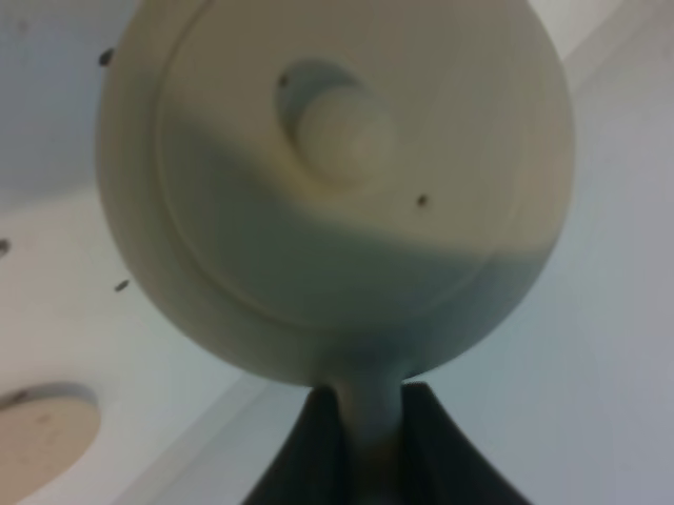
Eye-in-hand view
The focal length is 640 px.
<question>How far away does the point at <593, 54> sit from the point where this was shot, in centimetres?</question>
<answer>42.7 centimetres</answer>
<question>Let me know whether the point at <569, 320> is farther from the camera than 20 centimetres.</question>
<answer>Yes</answer>
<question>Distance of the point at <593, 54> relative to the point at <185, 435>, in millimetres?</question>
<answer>403 millimetres</answer>
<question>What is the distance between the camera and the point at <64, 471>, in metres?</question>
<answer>0.414 metres</answer>
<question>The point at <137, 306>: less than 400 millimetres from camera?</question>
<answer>Yes</answer>
